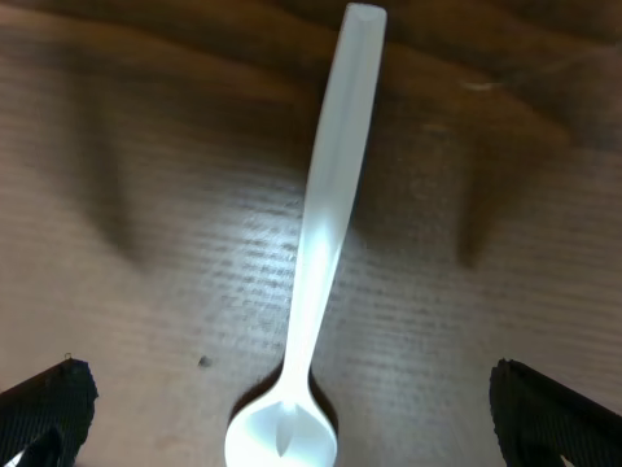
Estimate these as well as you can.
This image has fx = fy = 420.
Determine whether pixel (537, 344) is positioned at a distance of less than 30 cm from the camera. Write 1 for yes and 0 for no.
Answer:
1
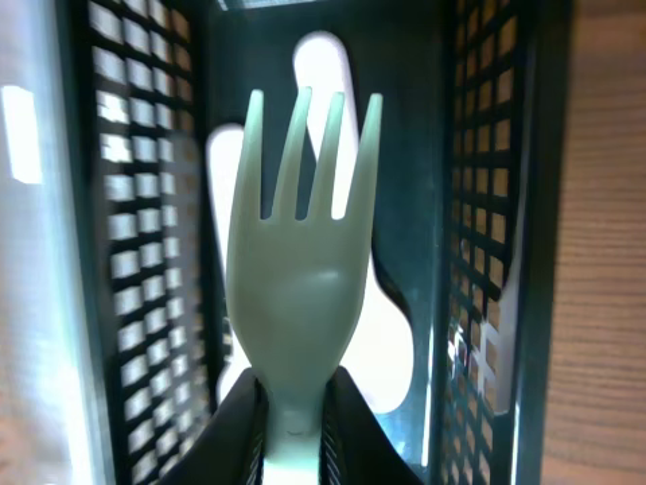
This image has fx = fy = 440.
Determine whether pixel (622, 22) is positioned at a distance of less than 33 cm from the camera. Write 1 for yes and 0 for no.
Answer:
1
